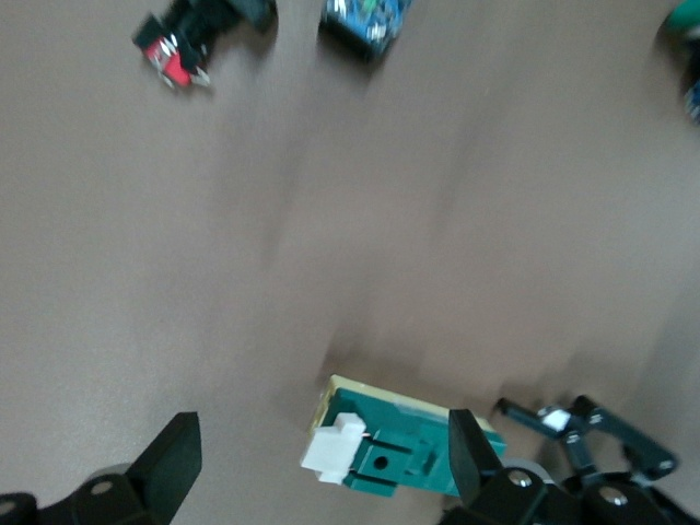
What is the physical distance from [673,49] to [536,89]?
98mm

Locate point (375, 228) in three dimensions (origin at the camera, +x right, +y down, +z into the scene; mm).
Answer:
(14, -22, 252)

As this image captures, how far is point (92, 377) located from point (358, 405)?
150 millimetres

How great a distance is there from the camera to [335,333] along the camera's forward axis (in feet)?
0.856

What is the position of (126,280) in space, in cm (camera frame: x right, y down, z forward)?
(-12.2, 0.9, 22.7)

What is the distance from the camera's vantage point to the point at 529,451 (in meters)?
0.320

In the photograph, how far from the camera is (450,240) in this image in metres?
0.264

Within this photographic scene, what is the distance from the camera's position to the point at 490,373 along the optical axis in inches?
11.60

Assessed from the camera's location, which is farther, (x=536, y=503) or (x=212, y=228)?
(x=212, y=228)

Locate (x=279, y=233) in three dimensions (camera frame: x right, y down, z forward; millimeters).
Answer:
(-41, -17, 240)

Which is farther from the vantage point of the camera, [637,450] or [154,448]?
[637,450]

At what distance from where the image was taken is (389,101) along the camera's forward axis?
0.236m

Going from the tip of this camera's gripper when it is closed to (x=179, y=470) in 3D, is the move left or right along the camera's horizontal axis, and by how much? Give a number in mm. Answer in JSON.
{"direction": "left", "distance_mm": 43}

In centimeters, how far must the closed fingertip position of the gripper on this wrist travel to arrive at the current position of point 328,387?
10.1

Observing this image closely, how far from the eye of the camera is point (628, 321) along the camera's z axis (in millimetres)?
312

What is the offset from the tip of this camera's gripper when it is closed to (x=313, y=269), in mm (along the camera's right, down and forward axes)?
(-12, -57, 85)

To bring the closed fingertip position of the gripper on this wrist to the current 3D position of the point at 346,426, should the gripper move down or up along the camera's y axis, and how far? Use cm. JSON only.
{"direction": "down", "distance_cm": 2.5}

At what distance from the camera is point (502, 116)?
25.4 centimetres

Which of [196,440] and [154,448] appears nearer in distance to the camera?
[154,448]

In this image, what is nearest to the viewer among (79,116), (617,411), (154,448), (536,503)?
(536,503)

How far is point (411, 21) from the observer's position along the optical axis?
0.751 ft

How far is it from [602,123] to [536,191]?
6.2cm

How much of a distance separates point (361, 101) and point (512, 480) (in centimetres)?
19.6

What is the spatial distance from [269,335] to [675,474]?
37.4cm

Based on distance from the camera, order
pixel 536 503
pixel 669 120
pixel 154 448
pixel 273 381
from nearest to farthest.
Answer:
pixel 536 503 < pixel 154 448 < pixel 273 381 < pixel 669 120

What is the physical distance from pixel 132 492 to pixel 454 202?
8.52 inches

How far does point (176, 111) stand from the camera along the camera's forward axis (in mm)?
214
